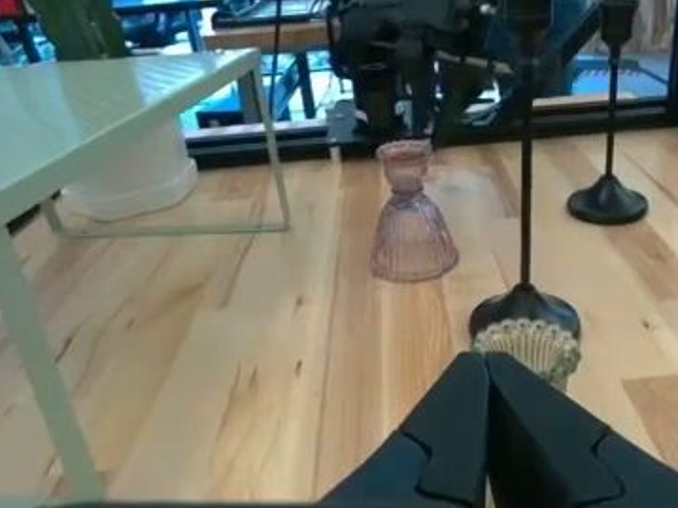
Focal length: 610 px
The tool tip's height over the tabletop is 15.5 cm.
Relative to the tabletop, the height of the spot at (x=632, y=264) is 0.0 cm.
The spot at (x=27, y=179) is 15.2 cm above the tabletop.
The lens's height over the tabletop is 22.6 cm.
